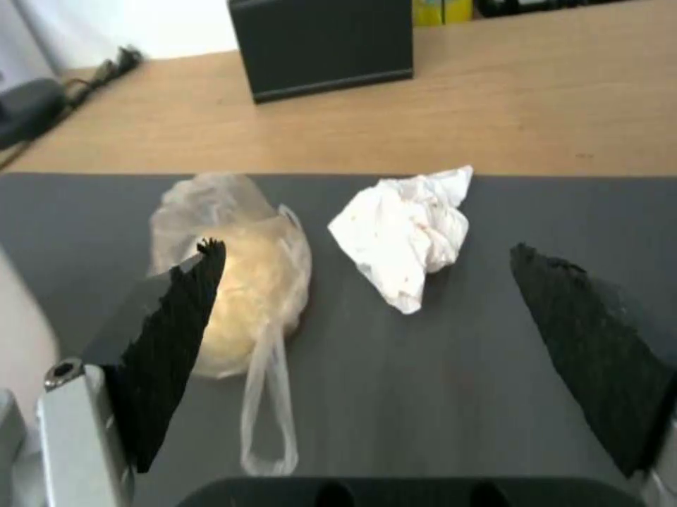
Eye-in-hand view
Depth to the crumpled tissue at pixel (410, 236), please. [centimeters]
21.2 centimeters.
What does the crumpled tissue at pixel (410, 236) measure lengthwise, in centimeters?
11.7 centimeters.
